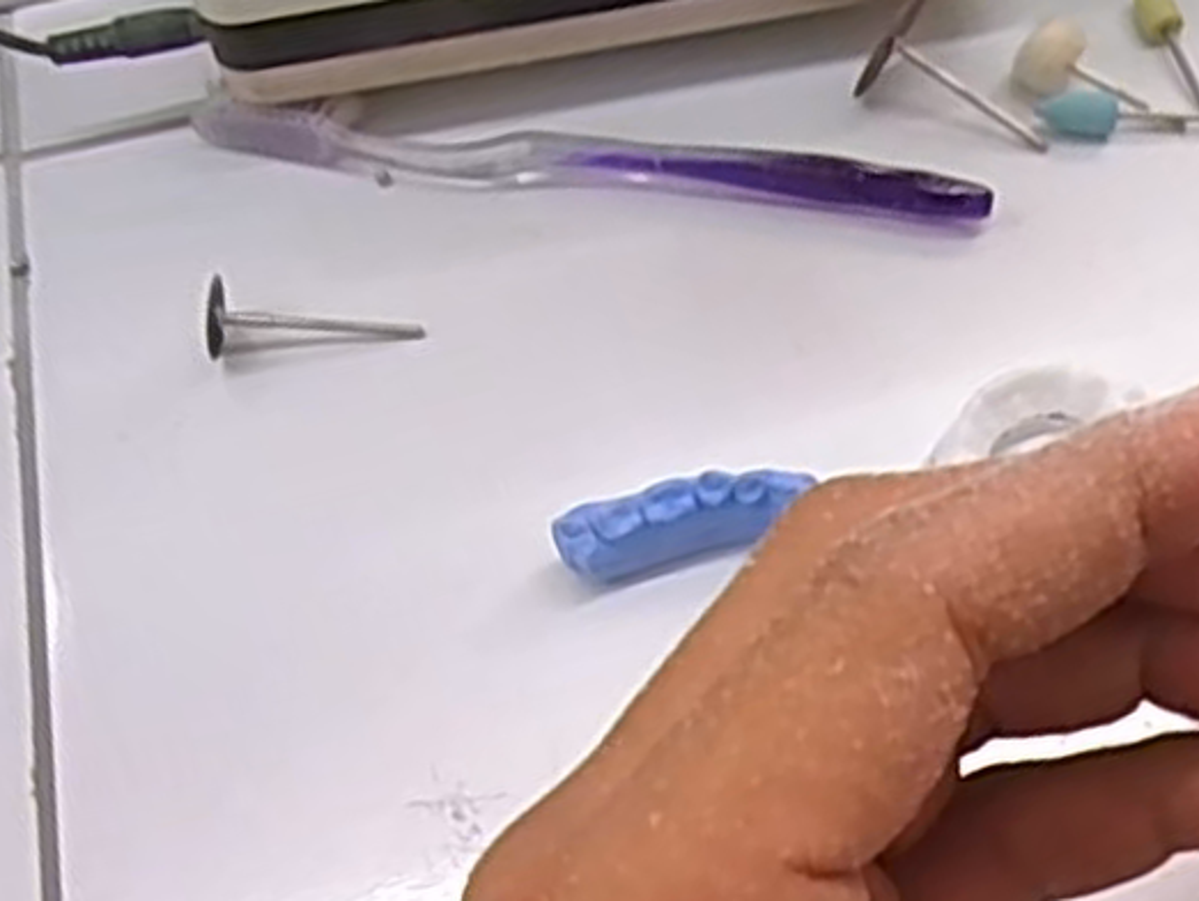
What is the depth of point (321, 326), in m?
0.312
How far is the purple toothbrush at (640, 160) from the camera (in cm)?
34.2
